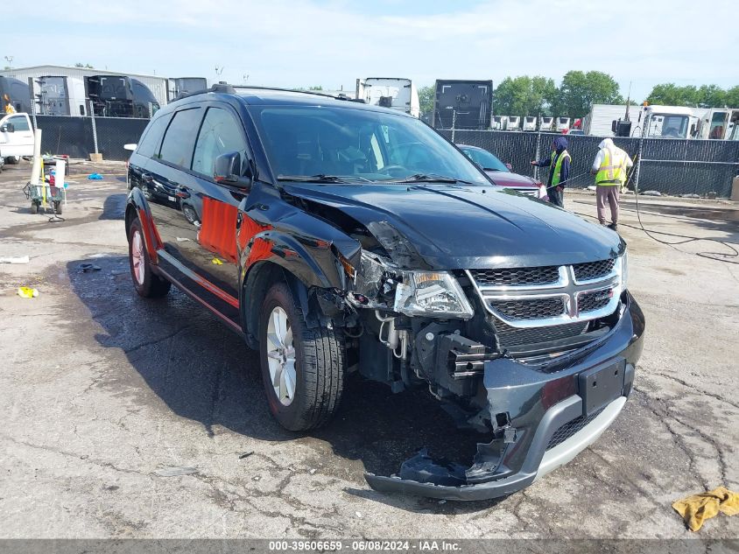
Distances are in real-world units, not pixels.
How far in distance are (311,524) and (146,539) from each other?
699mm

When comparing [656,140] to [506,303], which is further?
[656,140]

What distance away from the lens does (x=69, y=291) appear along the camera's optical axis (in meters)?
6.38

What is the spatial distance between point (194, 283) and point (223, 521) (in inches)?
87.9

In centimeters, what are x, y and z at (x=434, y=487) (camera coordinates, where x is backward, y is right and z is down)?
(-257, 28, 90)

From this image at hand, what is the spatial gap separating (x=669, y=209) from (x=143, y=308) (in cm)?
1482

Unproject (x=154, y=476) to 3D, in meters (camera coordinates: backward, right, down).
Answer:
(-3.01, -1.08, 1.00)

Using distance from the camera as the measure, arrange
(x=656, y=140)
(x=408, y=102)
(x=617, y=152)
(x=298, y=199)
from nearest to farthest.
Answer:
(x=298, y=199) → (x=617, y=152) → (x=656, y=140) → (x=408, y=102)

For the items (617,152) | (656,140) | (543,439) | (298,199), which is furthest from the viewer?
(656,140)

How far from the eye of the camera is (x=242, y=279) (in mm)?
3658

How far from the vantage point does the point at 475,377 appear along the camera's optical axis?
8.29 feet

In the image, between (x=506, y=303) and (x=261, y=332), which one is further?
(x=261, y=332)

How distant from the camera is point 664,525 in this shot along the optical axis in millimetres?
2784

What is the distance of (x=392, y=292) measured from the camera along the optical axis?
2.66m

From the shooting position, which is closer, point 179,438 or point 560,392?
point 560,392

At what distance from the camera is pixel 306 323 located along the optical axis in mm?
3041

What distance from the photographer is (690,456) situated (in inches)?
134

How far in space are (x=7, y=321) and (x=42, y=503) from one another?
10.5 feet

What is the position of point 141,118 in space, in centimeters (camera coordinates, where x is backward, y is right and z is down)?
(-2293, -872, -606)

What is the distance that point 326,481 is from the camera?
3.01 m

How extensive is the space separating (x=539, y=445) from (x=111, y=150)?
2350cm

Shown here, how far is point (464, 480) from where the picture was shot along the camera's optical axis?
260 cm

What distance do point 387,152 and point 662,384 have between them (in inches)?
103
